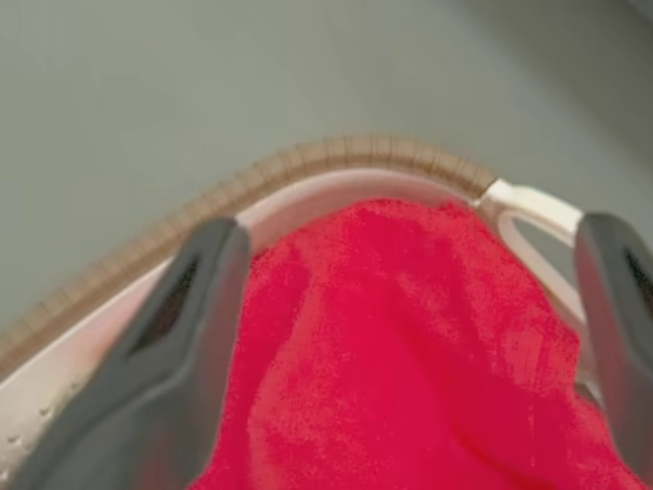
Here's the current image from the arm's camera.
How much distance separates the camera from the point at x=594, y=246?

roughly 9.8 cm

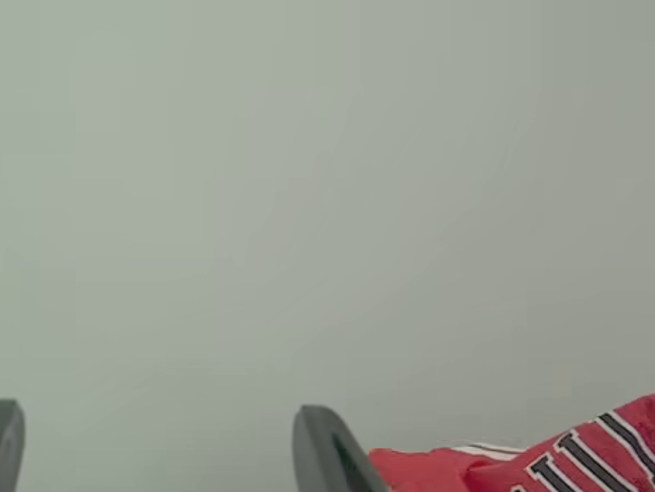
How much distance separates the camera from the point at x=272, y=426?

roughly 72.5 cm

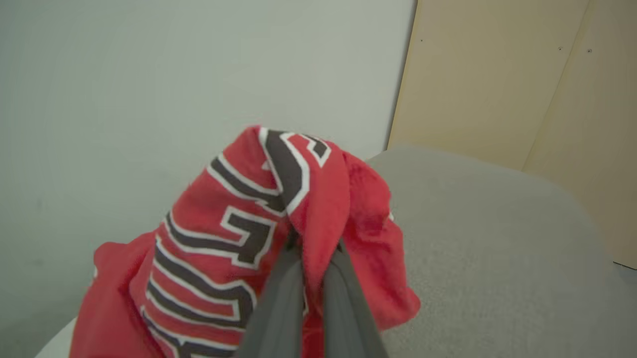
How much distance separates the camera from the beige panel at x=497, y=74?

roughly 75.0 cm

